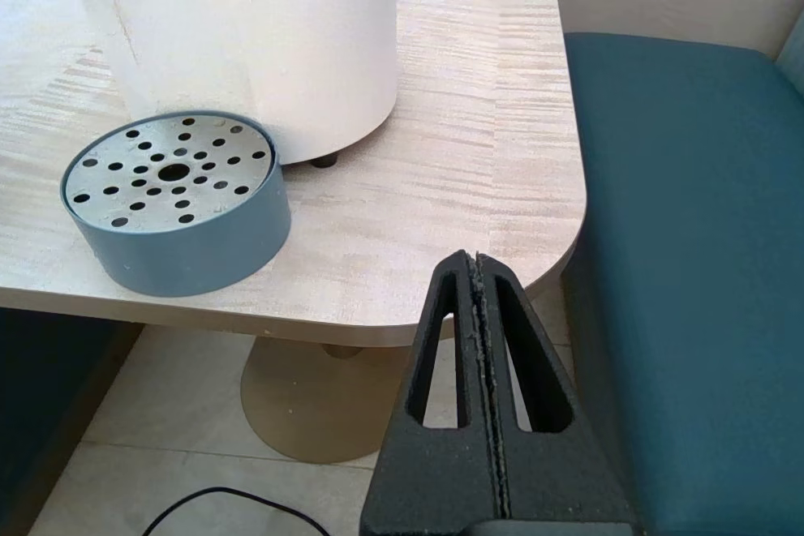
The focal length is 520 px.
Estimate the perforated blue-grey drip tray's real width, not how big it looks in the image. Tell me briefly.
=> About 10.9 cm.
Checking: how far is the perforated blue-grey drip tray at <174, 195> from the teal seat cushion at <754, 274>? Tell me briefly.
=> About 77.5 cm, straight-line.
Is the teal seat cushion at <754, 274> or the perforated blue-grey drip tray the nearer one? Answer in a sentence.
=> The perforated blue-grey drip tray sits closer.
